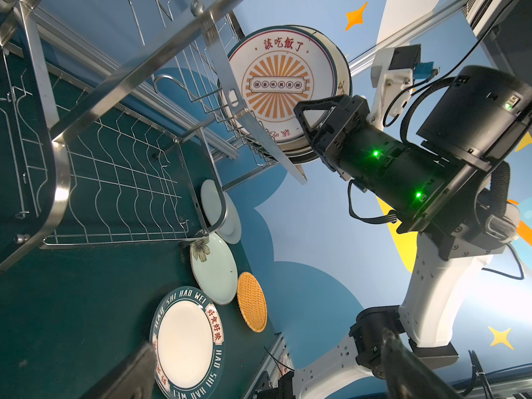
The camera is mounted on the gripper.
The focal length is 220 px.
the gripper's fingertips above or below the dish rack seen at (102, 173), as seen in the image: Below.
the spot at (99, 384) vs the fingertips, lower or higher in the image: Lower.
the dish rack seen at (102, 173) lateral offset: 301 mm to the left.
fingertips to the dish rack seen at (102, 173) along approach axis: 328 mm.
